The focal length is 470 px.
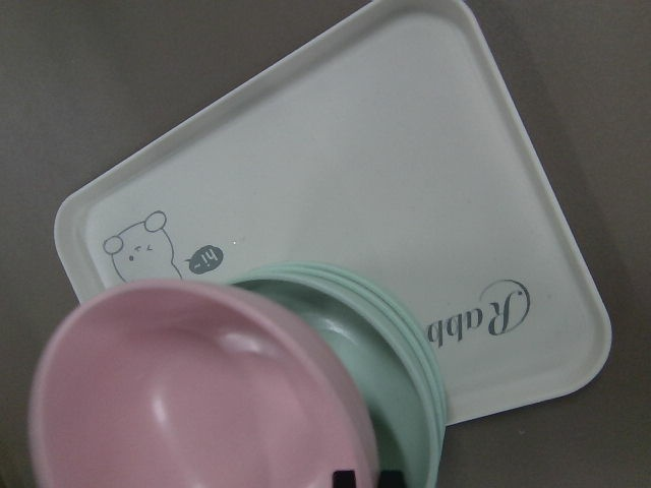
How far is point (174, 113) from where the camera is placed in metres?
0.299

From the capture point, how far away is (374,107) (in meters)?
0.256

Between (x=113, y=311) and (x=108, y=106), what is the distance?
0.570 feet

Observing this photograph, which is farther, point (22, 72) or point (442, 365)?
point (22, 72)

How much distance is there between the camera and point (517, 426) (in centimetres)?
25.8

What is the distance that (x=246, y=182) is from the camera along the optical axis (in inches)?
11.34

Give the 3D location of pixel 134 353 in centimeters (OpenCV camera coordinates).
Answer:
(-8.7, 5.0, 21.4)

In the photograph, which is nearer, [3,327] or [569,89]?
[569,89]

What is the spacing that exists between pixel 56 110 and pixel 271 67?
0.558 feet

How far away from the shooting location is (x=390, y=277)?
0.267 m

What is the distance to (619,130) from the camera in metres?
0.222

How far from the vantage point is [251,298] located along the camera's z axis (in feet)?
0.702

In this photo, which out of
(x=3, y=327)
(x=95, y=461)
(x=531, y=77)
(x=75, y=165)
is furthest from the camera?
(x=3, y=327)

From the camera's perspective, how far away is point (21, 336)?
376 mm

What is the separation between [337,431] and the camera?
7.84 inches

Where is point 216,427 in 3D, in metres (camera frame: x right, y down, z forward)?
(-0.051, 0.085, 0.217)

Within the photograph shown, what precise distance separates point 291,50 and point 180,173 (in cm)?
10.4

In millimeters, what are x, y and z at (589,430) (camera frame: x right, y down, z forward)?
(138, 99, 246)

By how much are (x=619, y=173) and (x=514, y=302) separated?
80 mm

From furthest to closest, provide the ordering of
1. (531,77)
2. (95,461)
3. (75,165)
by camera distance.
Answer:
(75,165)
(531,77)
(95,461)

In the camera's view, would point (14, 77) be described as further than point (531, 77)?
Yes

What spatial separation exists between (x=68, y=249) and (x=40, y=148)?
7.6cm

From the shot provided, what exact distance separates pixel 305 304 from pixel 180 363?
8.2cm
